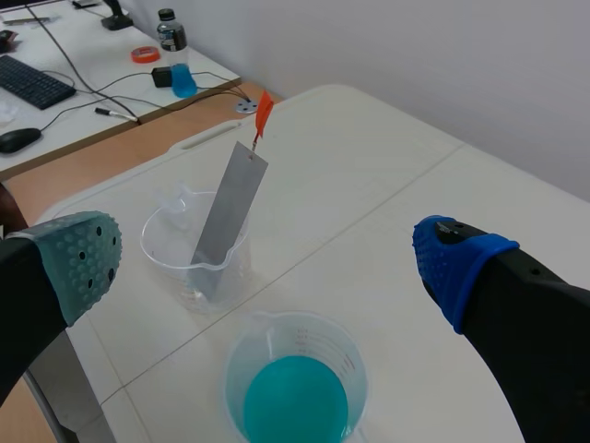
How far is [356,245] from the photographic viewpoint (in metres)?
0.409

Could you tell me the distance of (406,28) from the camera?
65.1cm

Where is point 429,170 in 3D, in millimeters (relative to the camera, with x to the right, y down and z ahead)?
(177, -68, 495)

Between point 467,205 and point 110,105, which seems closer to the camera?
point 467,205

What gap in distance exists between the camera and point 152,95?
1.035 meters

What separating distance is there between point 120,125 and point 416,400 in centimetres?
94.4

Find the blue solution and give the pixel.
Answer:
(295, 401)

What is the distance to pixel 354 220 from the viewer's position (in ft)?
1.426

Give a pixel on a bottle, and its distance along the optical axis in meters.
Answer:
(173,51), 0.948 meters

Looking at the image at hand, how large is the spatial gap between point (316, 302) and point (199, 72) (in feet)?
3.263

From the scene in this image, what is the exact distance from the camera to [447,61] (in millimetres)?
628

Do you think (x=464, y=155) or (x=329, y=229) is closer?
(x=329, y=229)

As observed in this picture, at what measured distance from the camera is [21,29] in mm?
1383

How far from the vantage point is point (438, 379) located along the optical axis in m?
0.311

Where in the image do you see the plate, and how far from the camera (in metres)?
[229,208], 0.327 metres

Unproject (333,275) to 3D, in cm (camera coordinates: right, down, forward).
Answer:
(3.5, 5.9, 38.3)

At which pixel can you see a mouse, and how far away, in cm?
(18,138), 87.0 cm

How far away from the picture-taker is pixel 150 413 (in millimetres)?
294

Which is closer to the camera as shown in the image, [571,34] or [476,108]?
[571,34]

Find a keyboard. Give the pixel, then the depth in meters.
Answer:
[32, 82], 1.067 meters

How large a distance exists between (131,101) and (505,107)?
93.5 cm

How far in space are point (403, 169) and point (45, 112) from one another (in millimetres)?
999
